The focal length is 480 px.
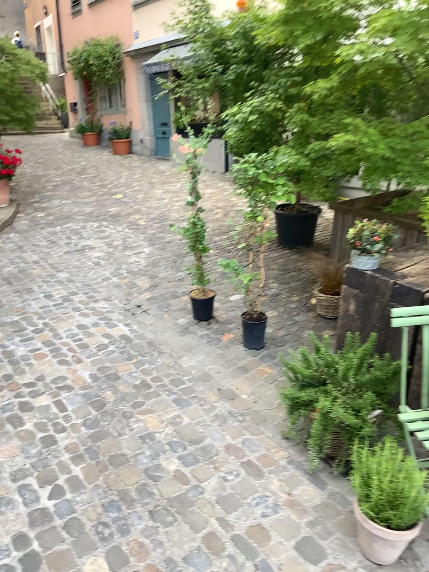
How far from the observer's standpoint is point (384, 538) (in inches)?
64.8

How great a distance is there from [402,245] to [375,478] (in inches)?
70.5

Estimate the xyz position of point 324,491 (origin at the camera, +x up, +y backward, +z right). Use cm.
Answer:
(-89, -200, 47)

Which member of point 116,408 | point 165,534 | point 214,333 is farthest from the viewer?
point 214,333

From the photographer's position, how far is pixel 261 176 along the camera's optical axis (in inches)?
113

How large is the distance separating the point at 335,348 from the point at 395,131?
4.21 ft

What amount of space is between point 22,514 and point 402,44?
2.46 metres

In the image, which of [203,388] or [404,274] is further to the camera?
[203,388]

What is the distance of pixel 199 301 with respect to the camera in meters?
3.46

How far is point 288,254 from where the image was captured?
16.4 ft

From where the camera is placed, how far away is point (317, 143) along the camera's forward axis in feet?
10.8

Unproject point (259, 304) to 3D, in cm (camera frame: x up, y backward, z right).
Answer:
(-20, -389, 37)

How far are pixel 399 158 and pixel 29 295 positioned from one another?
3.04m

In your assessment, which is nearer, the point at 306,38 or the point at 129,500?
the point at 129,500

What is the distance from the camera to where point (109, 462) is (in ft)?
6.98

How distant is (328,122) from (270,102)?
521 millimetres

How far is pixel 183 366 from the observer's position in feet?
9.75

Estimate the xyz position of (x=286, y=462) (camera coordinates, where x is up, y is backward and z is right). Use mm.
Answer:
(-832, -2162, 329)

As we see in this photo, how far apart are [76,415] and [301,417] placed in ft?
3.75

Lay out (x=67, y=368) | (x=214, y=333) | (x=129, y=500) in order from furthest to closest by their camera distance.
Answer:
1. (x=214, y=333)
2. (x=67, y=368)
3. (x=129, y=500)

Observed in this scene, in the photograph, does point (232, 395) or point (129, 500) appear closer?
point (129, 500)

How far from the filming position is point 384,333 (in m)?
2.37

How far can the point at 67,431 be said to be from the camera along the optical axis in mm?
2324
